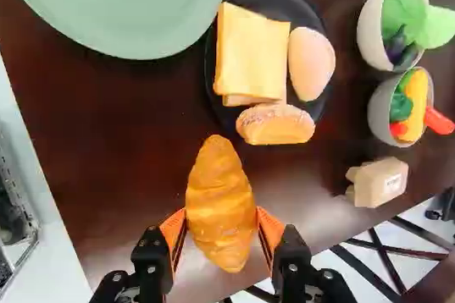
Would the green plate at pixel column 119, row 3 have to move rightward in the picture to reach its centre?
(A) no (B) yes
B
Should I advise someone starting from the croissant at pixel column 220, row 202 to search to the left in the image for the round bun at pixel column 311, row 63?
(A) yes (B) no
B
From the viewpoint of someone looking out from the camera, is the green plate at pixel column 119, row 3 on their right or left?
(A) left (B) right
A
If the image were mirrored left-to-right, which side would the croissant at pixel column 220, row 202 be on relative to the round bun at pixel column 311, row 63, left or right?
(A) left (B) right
B
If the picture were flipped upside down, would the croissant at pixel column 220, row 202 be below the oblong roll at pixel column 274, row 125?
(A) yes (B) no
B
